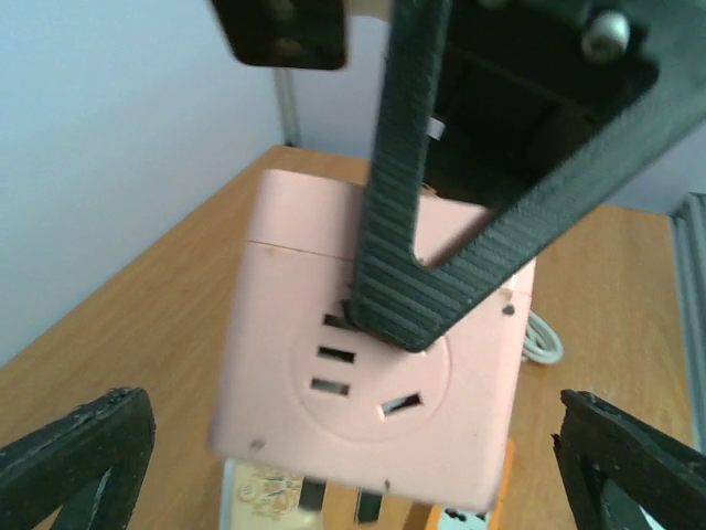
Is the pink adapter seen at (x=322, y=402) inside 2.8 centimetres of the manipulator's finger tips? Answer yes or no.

yes

